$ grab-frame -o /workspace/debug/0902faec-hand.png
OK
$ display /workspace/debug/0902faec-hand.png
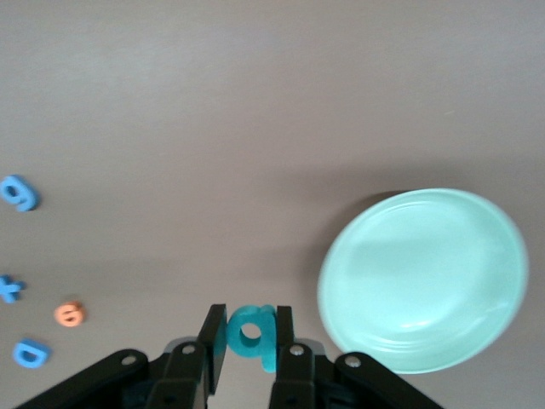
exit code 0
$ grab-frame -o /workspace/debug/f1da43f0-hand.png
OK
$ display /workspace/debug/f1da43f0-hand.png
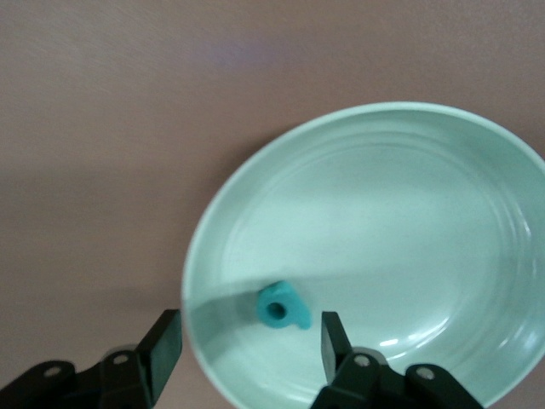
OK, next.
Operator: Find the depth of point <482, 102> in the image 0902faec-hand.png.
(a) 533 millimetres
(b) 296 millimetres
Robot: b
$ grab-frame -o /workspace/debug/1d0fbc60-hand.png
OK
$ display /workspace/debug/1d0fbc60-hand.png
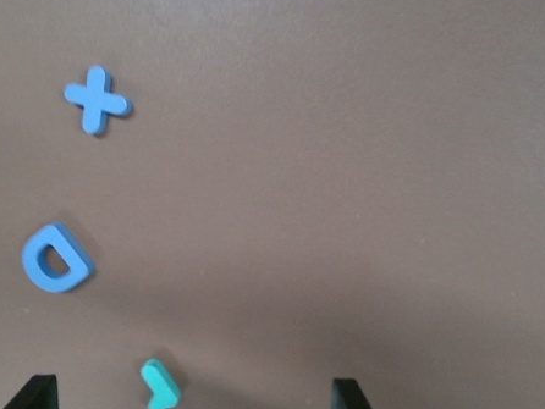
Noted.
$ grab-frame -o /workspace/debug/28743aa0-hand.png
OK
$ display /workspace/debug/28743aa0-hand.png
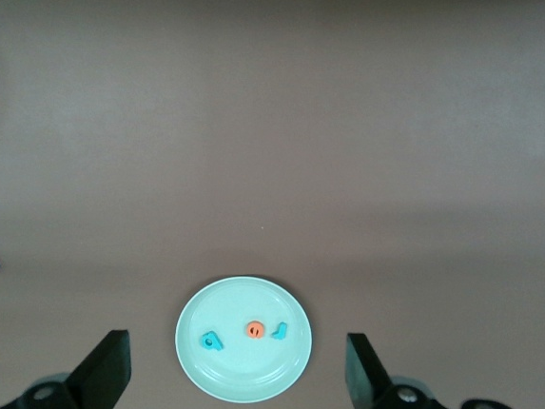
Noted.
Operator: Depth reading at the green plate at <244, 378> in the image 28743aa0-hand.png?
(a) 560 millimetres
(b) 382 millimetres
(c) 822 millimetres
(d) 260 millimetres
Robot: a
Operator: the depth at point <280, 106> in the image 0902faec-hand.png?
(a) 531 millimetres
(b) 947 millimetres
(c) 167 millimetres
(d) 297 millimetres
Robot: d
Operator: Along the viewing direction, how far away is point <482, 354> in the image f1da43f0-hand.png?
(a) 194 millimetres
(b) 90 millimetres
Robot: a
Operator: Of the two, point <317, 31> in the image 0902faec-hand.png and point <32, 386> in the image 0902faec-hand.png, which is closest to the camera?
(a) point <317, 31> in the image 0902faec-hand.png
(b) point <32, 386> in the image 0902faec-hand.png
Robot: a
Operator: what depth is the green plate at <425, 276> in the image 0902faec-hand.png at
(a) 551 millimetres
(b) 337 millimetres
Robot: b
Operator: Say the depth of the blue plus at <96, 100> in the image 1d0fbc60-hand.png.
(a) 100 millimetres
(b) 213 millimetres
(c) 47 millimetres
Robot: b
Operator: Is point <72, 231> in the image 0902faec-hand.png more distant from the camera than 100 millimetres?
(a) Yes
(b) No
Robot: a
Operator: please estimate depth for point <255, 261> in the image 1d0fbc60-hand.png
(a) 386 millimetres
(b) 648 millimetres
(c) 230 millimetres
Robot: c
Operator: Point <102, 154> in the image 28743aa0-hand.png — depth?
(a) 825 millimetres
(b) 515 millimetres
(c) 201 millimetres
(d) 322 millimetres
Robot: b
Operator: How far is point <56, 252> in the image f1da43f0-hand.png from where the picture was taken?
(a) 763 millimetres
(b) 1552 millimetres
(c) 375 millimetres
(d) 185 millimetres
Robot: d
